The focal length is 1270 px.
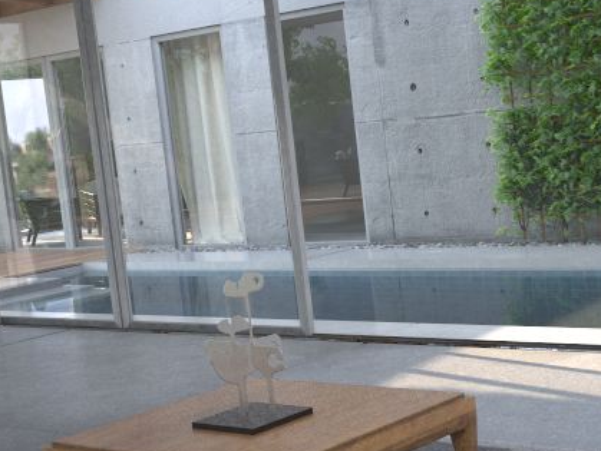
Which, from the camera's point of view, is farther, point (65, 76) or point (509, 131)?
point (509, 131)

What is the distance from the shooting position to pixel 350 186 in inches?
519

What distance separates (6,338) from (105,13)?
2.50 metres

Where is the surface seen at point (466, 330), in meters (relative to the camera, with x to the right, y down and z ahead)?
(1.01, 0.64, 7.66)

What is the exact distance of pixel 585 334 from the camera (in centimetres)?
710

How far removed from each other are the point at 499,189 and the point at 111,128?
4057 millimetres

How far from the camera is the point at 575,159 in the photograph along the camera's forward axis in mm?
11099

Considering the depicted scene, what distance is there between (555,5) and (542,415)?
6.26 meters

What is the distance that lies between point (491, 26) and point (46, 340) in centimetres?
497

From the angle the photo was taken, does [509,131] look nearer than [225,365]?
No

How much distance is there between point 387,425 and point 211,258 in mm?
4545

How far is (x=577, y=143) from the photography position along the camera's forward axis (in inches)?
432

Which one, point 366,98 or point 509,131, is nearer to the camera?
point 509,131

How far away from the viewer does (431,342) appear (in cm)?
732

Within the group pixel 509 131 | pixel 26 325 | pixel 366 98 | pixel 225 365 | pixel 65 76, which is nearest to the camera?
pixel 225 365

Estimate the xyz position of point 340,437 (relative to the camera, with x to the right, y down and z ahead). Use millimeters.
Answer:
(129, 677, 4040)

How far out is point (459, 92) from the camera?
12.0 meters

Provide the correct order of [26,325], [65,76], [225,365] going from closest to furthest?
[225,365]
[65,76]
[26,325]

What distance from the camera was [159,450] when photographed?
163 inches

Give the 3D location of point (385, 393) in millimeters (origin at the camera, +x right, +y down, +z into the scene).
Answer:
(308, 610, 4602)

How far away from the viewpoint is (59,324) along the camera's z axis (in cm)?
980

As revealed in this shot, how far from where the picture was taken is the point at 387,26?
12499 millimetres

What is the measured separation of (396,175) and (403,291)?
2.85m
